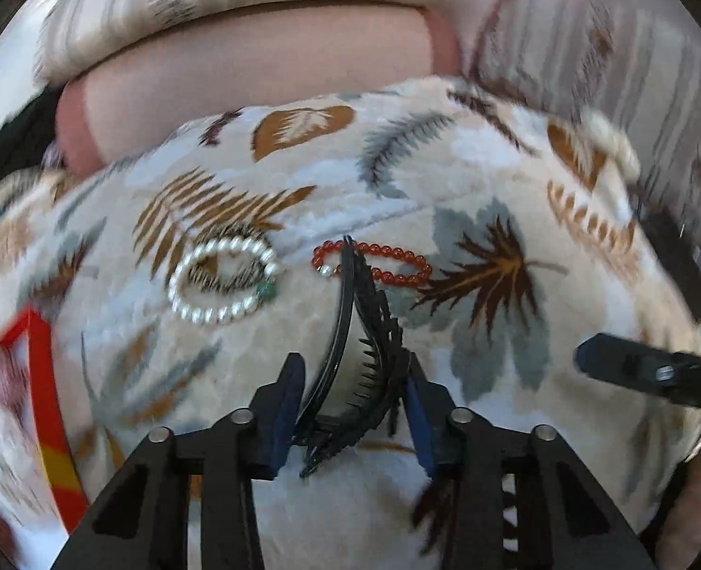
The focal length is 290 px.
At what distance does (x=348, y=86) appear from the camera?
0.410 meters

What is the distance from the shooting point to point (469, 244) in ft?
0.651

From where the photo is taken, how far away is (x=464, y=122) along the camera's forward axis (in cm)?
31.9

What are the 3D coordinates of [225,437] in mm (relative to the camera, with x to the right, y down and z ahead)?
(-35, 42, 67)

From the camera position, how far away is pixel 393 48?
1.264ft

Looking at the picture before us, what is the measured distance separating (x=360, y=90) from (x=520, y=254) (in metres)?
0.406

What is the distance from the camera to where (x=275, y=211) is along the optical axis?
0.209 meters

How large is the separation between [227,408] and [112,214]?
241mm

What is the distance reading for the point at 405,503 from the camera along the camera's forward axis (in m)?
0.104

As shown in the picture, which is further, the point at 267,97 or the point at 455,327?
the point at 267,97

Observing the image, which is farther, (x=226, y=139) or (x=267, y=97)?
(x=267, y=97)

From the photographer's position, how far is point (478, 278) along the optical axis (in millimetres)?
181

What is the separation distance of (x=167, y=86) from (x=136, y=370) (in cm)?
41.6

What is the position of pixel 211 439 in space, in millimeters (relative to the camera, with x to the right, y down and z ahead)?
(-39, 43, 65)

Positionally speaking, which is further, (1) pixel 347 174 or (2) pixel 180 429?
(1) pixel 347 174

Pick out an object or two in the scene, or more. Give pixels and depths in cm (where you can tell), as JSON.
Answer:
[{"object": "red bead bracelet", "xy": [373, 264]}, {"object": "white pearl bracelet", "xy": [223, 279]}, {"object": "fleecy leaf-print blanket", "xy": [495, 206], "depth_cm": 22.2}]

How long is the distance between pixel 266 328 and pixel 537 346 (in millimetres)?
164

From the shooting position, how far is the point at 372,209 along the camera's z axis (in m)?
0.213
